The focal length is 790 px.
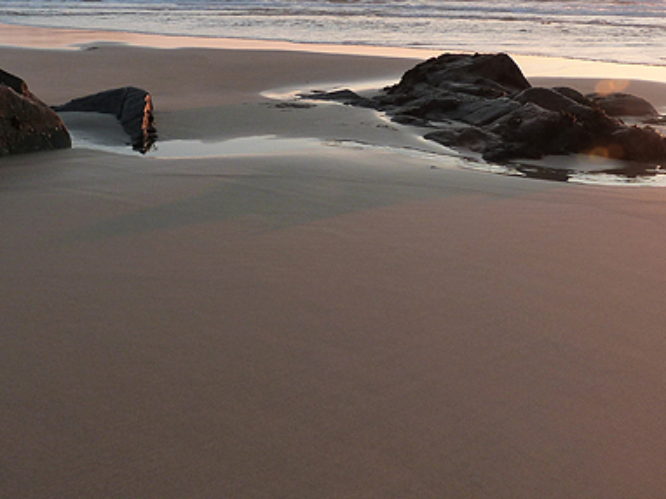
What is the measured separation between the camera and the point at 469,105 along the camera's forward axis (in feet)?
24.4

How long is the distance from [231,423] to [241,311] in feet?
2.15

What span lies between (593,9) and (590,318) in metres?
32.1

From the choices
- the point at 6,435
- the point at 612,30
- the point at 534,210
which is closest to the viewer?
the point at 6,435

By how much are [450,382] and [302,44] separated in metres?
15.5

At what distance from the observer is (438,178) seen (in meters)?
4.50

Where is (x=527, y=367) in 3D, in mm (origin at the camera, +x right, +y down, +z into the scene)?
(518, 313, 2168)

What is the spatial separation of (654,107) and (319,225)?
6645 mm

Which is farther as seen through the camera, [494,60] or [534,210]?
[494,60]

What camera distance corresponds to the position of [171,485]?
1.61 meters

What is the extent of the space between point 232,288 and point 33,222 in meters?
1.20

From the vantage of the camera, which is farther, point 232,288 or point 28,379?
point 232,288

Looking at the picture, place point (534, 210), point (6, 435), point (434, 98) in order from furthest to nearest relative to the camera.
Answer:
point (434, 98), point (534, 210), point (6, 435)

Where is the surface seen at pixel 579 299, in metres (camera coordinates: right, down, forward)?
(0.81, 0.16, 2.65)

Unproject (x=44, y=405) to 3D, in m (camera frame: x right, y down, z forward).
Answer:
(-0.68, 0.37, 1.87)

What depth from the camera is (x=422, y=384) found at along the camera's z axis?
6.73 feet

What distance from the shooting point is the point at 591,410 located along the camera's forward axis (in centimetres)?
194

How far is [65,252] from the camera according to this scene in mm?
2955

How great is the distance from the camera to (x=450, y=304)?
101 inches

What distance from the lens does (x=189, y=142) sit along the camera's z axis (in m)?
5.91

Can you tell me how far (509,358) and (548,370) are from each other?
0.11 m

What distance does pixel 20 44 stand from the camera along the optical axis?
15.2m

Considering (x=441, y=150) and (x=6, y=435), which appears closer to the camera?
(x=6, y=435)
